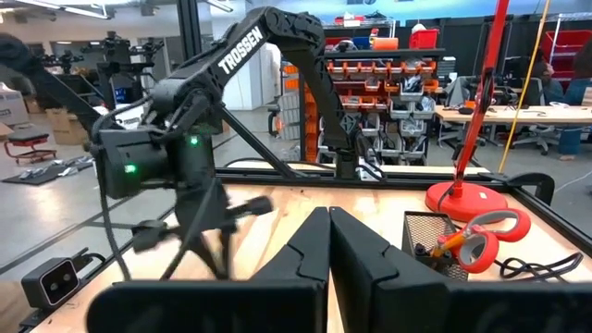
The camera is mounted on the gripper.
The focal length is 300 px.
Query: Say the depth of the spot at pixel column 144, row 269. Measure in cm. Write numbers in words.
Result: Forty-four centimetres.
Query: If I'm looking through this camera, how far away is the spot at pixel column 370, row 63? Measure in cm. Write numbers in words.
Result: Two hundred three centimetres.
Query: Can you tell me whether the spot at pixel column 234, row 31 or the spot at pixel column 252, row 239 is closer to the camera?
Result: The spot at pixel column 234, row 31.
Query: What's the distance from my viewpoint to the spot at pixel column 548, row 165? Measure in cm. Write numbers in words.
Result: Two hundred ninety-six centimetres.
Query: Which object has the greater depth, the spot at pixel column 501, row 237 or the spot at pixel column 475, row 105?
Result: The spot at pixel column 475, row 105.
Query: Judging from the image, how far is the spot at pixel column 252, row 239 from the spot at pixel column 370, row 63? Measure in cm. Write numbers in words.
Result: One hundred eighty-two centimetres.
